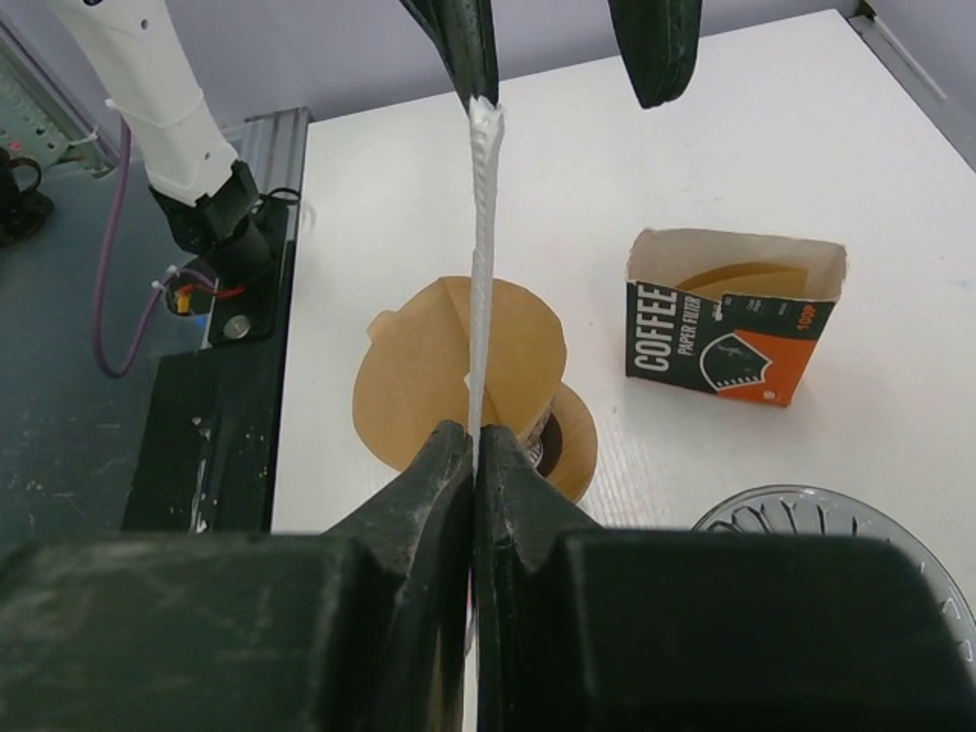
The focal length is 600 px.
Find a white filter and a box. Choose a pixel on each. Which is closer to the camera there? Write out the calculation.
White filter: at (485, 115), depth ≈ 11.7 cm
Box: at (729, 308), depth ≈ 40.5 cm
Compare the depths: 11.7 < 40.5
Closer to the camera: white filter
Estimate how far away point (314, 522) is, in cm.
49.9
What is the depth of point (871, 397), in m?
0.475
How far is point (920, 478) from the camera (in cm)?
43.6
